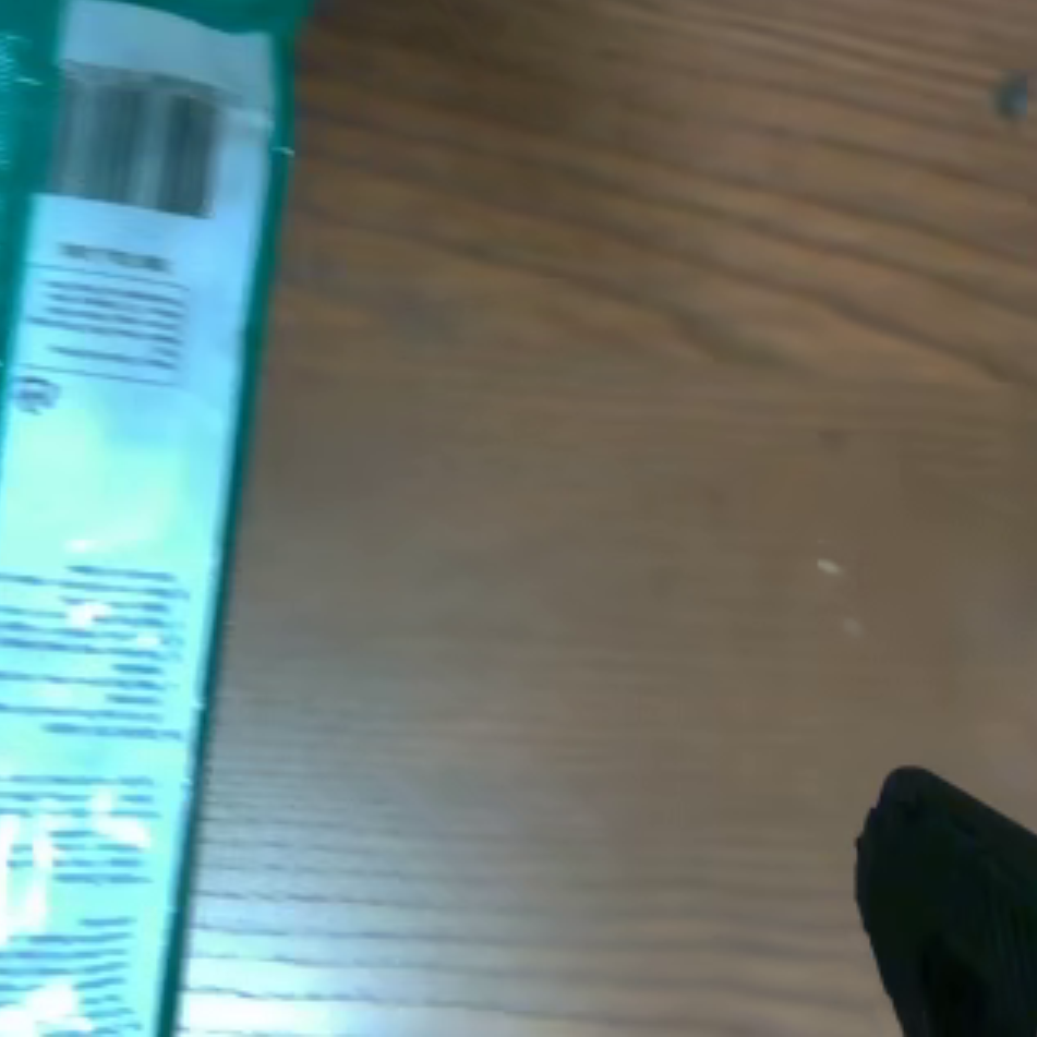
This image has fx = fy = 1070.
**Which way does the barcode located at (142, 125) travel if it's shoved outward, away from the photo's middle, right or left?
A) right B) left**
B) left

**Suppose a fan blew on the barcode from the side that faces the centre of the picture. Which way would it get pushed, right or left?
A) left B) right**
A) left

